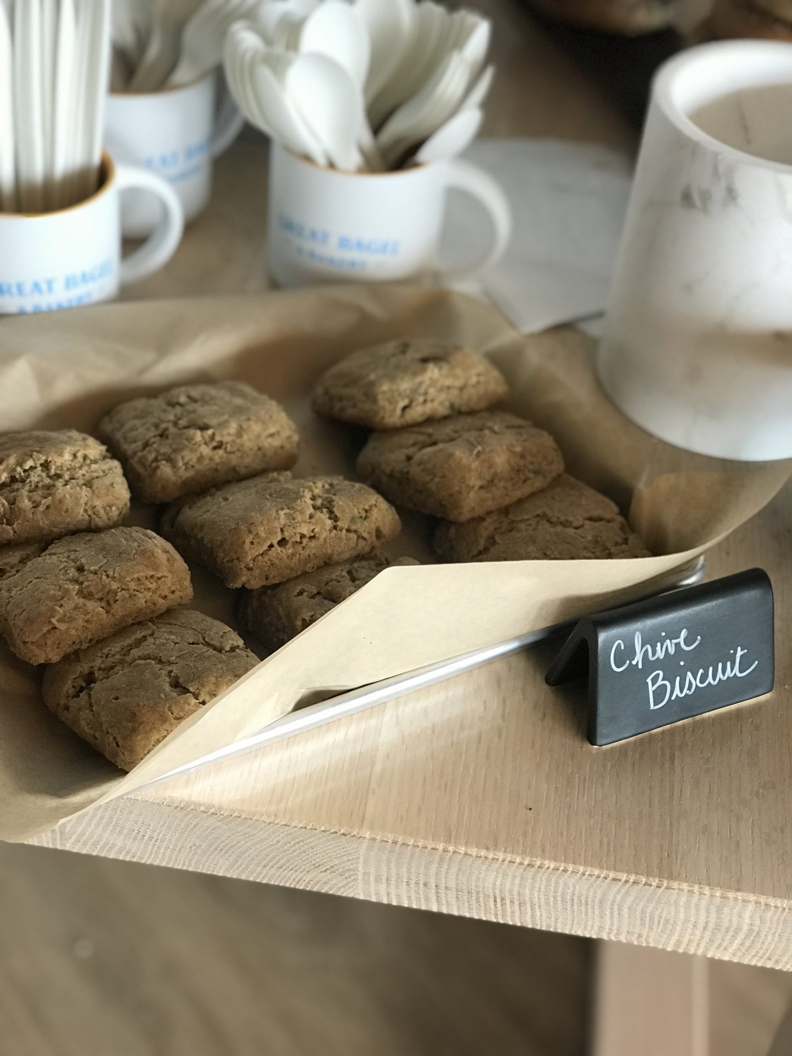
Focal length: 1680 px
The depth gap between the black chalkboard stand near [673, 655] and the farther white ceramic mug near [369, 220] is 15 cm.
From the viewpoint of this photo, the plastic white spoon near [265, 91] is 71 cm away.
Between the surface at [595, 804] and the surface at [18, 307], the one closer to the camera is the surface at [595, 804].
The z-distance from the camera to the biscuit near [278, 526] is 64 cm.
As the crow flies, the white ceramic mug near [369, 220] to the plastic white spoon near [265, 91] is 8 cm.
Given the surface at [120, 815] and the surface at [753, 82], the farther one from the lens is the surface at [753, 82].
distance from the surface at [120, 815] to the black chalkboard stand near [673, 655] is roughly 20 cm
